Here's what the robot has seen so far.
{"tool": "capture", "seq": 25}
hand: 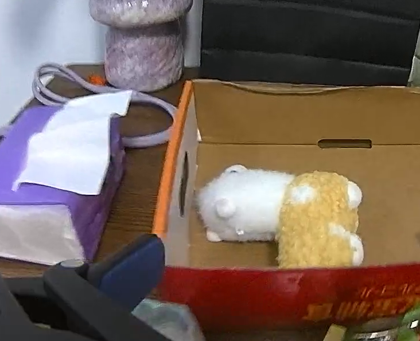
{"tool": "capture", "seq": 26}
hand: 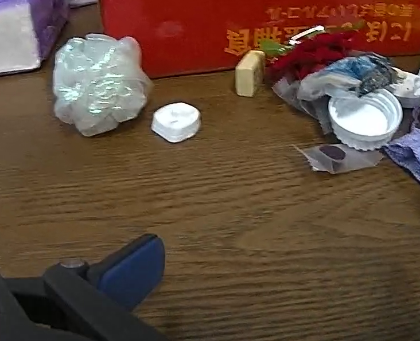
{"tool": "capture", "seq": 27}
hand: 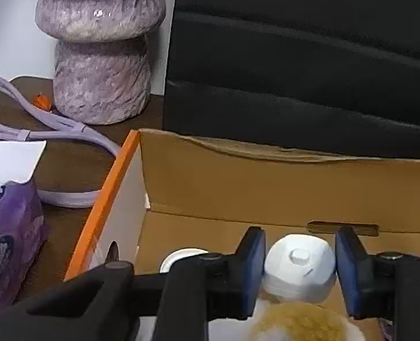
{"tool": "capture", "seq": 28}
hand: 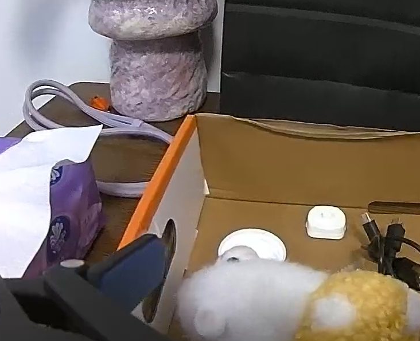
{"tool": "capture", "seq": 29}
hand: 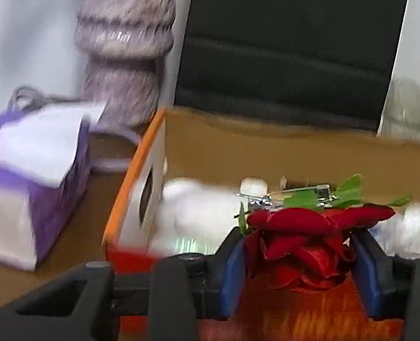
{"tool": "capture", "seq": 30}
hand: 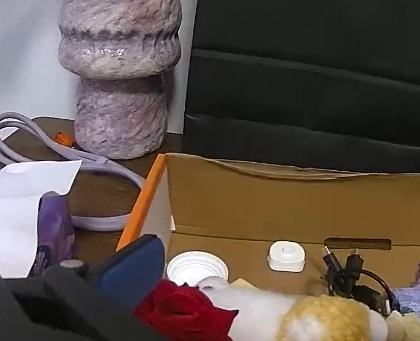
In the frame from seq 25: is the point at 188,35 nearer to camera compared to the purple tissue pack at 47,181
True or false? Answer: false
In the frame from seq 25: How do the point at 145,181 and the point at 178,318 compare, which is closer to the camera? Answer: the point at 178,318
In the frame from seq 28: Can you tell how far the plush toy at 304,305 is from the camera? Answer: 18.2 cm
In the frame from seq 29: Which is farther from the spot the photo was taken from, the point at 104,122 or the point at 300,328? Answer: the point at 104,122
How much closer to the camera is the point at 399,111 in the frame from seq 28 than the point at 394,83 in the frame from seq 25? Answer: 12.0 cm
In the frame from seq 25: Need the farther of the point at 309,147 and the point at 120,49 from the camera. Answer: the point at 120,49
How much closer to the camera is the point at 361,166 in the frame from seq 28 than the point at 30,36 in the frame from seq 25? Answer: 35.5 cm
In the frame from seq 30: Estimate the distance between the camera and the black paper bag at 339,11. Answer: 35.1 cm
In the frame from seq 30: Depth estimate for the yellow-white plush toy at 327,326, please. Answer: 19.3 cm
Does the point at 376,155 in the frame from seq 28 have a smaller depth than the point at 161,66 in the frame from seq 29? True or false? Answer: true
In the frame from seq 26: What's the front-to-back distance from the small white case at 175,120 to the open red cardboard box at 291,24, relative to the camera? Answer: 4.0 cm
